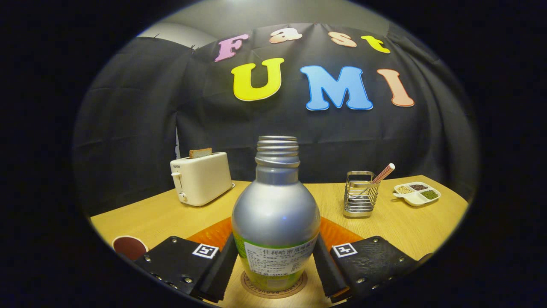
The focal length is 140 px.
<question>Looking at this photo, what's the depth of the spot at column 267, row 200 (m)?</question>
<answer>I'd estimate 0.082 meters.</answer>
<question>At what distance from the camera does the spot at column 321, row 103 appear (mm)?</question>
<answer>The depth is 568 millimeters.</answer>
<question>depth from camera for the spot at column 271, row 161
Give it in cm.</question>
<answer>I'd say 8.6 centimeters.</answer>
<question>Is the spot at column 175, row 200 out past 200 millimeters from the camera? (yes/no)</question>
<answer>Yes</answer>
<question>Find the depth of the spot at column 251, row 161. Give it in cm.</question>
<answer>That's 69.1 centimeters.</answer>
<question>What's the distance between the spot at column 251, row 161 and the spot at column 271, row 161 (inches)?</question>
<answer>About 24.3 inches.</answer>
